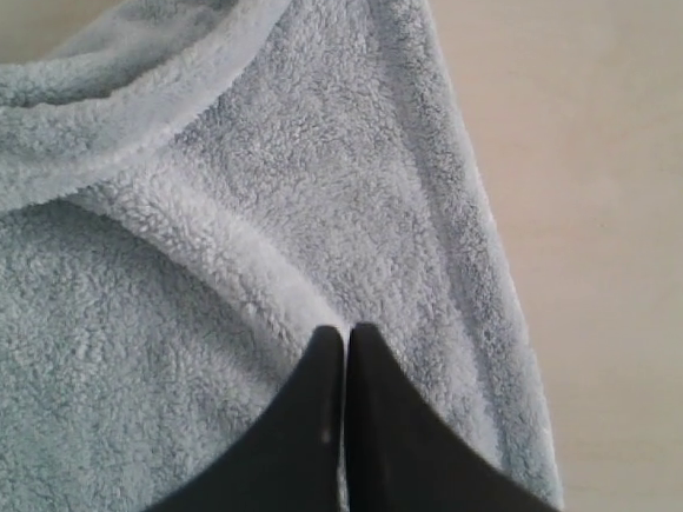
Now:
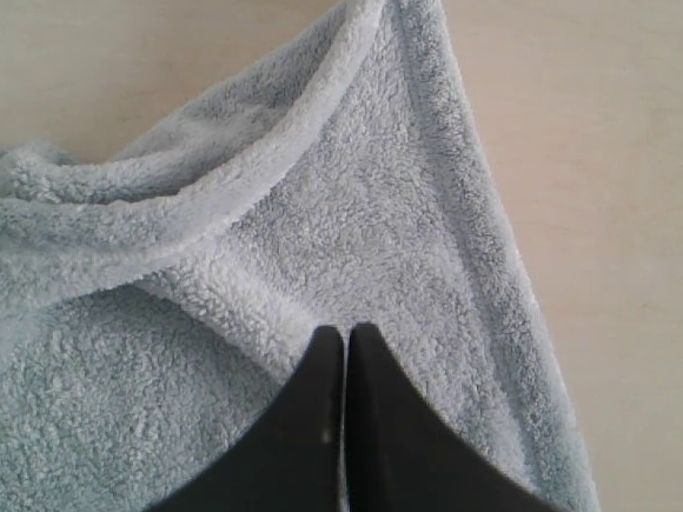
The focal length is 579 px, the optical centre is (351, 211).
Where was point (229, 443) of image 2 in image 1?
[176, 363]
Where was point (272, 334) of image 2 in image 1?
[220, 252]
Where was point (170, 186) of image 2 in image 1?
[102, 90]
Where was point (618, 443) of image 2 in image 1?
[570, 358]
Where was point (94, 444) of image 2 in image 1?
[34, 366]
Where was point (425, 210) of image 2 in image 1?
[383, 126]
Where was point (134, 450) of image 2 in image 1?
[77, 372]
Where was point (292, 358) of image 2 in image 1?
[242, 276]
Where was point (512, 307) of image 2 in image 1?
[470, 226]
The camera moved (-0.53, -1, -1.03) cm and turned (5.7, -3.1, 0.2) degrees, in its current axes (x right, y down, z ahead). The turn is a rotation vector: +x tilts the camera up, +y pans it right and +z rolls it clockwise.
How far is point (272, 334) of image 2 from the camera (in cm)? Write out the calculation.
Match in image 1: (220, 252)
Lens distortion: small
With the camera's turn undone = (220, 252) rotated by (-5.7, 3.1, -0.2) degrees = (251, 310)
Shift in y = 310 - 334 = -24 px
Pixels from centre = 310 - 211 = 99 px
Depth = (focal length * move down - pixels from centre * move ahead) / shift = (579 * (-1) - 99 * (-1.03)) / (-24) = (-579 - (-101.97)) / (-24) = -477.03 / (-24) = 19.9 cm
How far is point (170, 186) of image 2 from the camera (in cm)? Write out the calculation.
Match in image 1: (102, 90)
Lens distortion: small
With the camera's turn undone = (102, 90) rotated by (-5.7, 3.1, -0.2) degrees = (141, 152)
Shift in y = 152 - 186 = -34 px
Pixels from centre = 152 - 211 = -59 px
Depth = (focal length * move down - pixels from centre * move ahead) / shift = (579 * (-1) - (-59) * (-1.03)) / (-34) = (-579 - 60.77) / (-34) = -639.77 / (-34) = 18.8 cm
